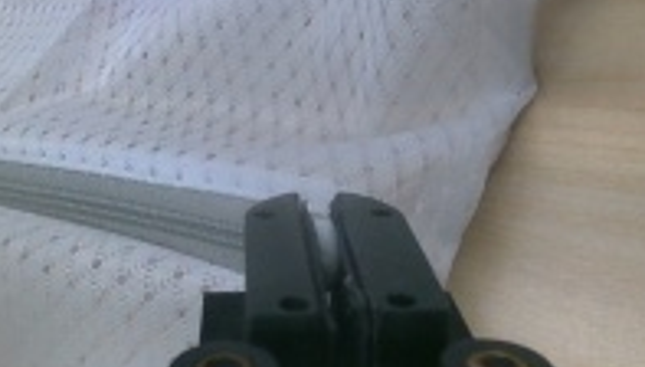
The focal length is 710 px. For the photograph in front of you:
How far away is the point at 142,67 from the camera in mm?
206

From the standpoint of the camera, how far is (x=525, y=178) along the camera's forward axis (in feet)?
0.529

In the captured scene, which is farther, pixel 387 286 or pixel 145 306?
pixel 145 306

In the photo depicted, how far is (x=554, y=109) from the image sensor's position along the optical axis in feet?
0.544

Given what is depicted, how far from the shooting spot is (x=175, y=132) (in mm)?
181

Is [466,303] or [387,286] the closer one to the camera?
[387,286]

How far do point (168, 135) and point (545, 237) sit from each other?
0.304 feet

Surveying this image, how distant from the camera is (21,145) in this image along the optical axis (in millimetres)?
188

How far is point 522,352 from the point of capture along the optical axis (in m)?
0.073

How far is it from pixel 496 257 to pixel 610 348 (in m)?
0.029

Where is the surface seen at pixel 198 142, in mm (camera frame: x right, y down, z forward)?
(-31, -10, 175)

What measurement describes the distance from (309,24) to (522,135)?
61mm

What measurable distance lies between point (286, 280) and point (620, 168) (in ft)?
0.318

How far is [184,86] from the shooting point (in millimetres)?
199

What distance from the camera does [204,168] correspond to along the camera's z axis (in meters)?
0.163

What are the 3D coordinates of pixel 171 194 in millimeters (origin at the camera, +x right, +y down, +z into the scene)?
(-35, 3, 162)

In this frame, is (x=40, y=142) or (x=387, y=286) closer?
(x=387, y=286)

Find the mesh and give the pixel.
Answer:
(217, 1)
